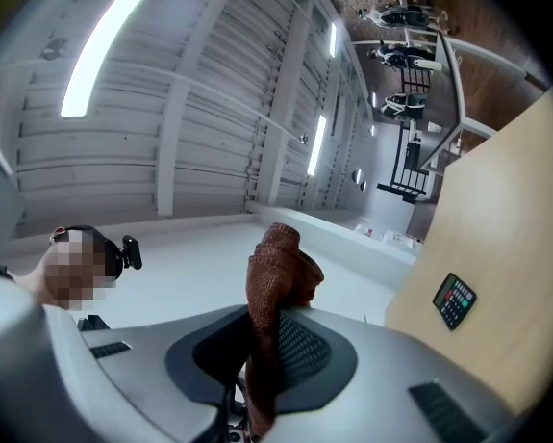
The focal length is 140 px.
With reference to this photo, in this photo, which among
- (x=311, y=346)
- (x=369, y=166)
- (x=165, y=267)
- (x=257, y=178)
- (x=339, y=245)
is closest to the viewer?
(x=311, y=346)

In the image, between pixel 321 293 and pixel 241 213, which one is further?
pixel 241 213

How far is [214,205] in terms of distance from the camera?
2011mm

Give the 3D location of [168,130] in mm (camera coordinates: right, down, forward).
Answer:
(-970, -852, 1017)

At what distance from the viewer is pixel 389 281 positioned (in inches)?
46.34

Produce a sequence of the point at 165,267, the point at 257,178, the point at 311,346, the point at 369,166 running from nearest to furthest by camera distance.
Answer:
1. the point at 311,346
2. the point at 165,267
3. the point at 257,178
4. the point at 369,166

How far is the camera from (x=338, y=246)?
1515mm

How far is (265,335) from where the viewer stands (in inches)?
3.21

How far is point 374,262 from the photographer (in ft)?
4.204

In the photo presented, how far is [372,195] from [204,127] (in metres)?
5.886

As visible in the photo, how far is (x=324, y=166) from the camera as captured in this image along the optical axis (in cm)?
400.1

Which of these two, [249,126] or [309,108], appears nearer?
[249,126]

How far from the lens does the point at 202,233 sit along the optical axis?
1421 millimetres

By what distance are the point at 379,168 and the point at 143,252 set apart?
658.2cm

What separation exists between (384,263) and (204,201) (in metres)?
2.256

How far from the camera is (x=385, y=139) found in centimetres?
441.3

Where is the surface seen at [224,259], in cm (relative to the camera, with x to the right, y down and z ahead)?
(-41.0, 30.0, 108.0)

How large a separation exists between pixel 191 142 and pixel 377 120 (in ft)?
21.402

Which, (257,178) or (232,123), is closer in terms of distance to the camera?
(232,123)

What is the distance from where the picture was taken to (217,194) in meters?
1.991

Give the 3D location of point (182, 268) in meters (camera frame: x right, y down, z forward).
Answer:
(-0.640, 0.315, 0.845)

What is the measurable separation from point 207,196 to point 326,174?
3.866m

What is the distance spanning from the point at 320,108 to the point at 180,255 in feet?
13.882
